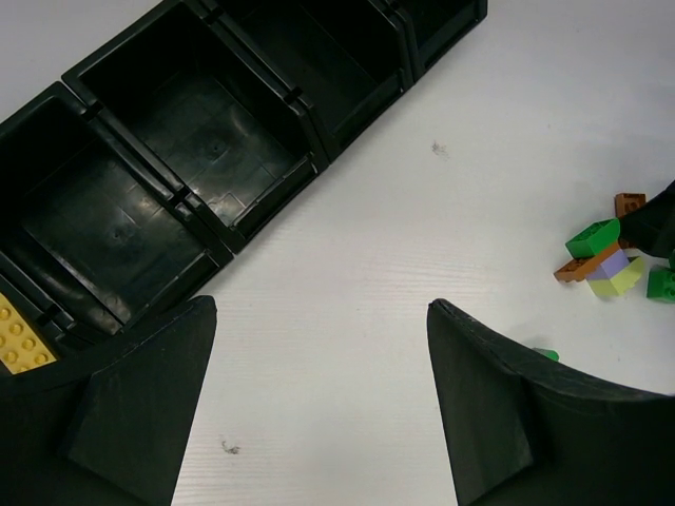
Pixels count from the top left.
> How far away does the point at column 538, row 100 sit from the point where this was shot? I need it in m. Round it. Answer in a sentence.
Looking through the camera, the point at column 538, row 100 is about 0.46 metres away.
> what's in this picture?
a gripper's two dark fingers are over a white surface, with a row of black bins at the upper left and some colourful toy bricks mostly off to the right.
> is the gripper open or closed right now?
it's open, with a wide gap between the fingers.
> Find the depth of the yellow brick at column 19, row 337. I need it in m. Round it. Answer in a sentence.
In camera coordinates, the yellow brick at column 19, row 337 has a depth of 0.33 metres.
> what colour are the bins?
the bins are black.
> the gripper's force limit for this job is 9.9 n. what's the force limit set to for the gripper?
9.9 n
